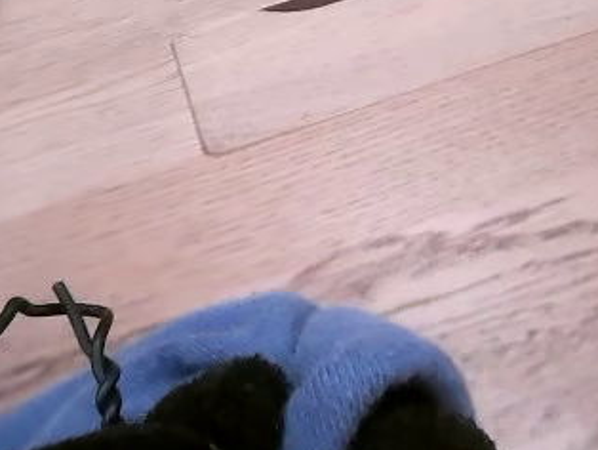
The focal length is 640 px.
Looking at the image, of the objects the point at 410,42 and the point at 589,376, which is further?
the point at 410,42

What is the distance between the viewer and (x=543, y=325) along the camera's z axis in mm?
187

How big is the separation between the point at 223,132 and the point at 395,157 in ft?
0.229

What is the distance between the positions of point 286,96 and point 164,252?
84 millimetres

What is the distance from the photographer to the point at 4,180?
25.9 centimetres

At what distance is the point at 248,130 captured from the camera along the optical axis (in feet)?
0.831

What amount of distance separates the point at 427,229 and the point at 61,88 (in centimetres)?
18.2

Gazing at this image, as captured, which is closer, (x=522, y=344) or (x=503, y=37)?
(x=522, y=344)

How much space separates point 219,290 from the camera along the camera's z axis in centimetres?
21.1

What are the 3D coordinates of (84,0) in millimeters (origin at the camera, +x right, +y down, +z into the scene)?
(-116, -121, 334)

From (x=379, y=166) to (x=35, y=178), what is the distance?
13.8 centimetres

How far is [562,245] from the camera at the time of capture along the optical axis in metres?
0.201

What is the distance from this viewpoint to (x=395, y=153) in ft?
0.768

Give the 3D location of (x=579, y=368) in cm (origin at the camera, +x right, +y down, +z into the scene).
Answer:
(7.2, 3.6, 17.9)

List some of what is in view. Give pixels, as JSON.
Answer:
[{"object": "T-shirt", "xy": [280, 340]}]

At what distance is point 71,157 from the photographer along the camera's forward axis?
260mm

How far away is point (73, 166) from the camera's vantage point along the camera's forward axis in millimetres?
257
